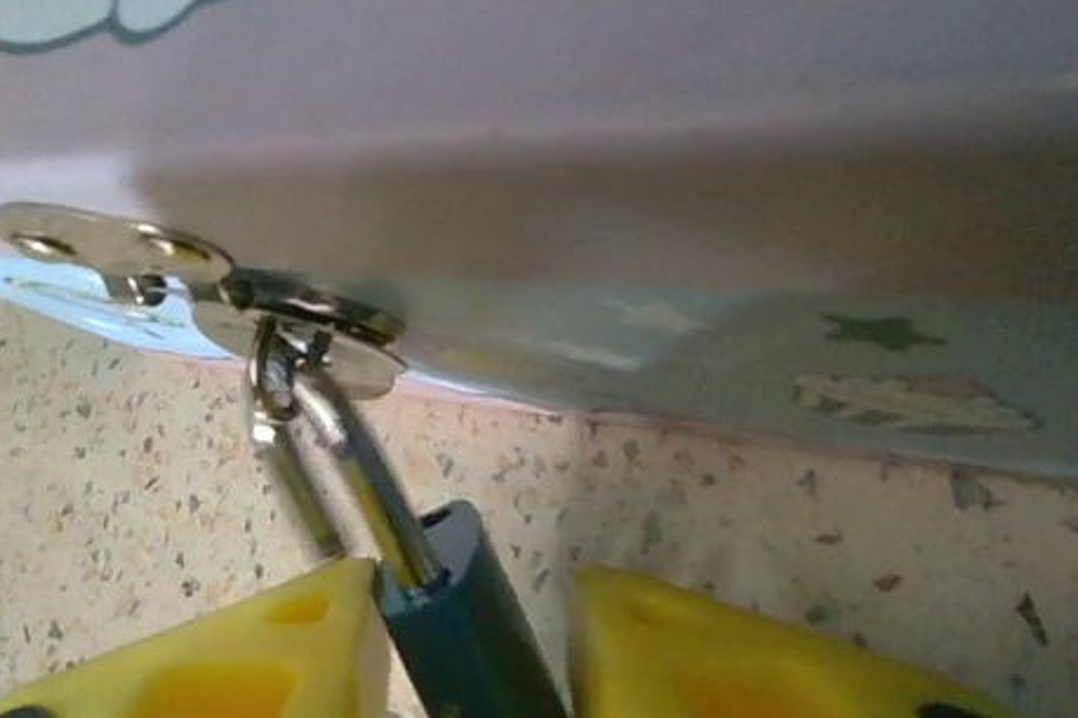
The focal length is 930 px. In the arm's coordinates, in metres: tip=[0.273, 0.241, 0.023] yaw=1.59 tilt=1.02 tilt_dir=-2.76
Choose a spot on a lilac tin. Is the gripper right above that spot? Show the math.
Lilac tin: at (697, 1)
Spot straight below the gripper: (478, 610)
Error right in the picture ≈ 0.043 m
Error up in the picture ≈ 0.013 m
Picture right, in the arm's axes = (cos(yaw), sin(yaw)) = (cos(1.59), sin(1.59)) = (-0.019, 1.000)
Picture up, in the arm's axes = (-sin(yaw), cos(yaw)) = (-1.000, -0.019)
Move = error right × picture right + error up × picture up = 0.043 × (-0.019, 1.000) + 0.013 × (-1.000, -0.019) = (-0.014, 0.043) m
Target = tip + move = (0.273, 0.241) + (-0.014, 0.043) = (0.259, 0.284) m
Distance to move = √((-0.014)² + 0.043²) = 0.045 m
Lined up (within 0.02 m)? 0.045 ≥ 0.02, so no
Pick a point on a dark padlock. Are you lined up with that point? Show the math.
Dark padlock: at (467, 672)
Spot straight below the gripper: (478, 610)
Error right in the picture ≈ 0.005 m
Error up in the picture ≈ -0.006 m
Picture right, in the arm's axes = (cos(yaw), sin(yaw)) = (cos(1.59), sin(1.59)) = (-0.019, 1.000)
Picture up, in the arm's axes = (-sin(yaw), cos(yaw)) = (-1.000, -0.019)
Move = error right × picture right + error up × picture up = 0.005 × (-0.019, 1.000) + (-0.006) × (-1.000, -0.019) = (0.006, 0.005) m
Target = tip + move = (0.273, 0.241) + (0.006, 0.005) = (0.279, 0.246) m
Distance to move = √(0.006² + 0.005²) = 0.008 m
Lined up (within 0.02 m)? 0.008 < 0.02, so yes
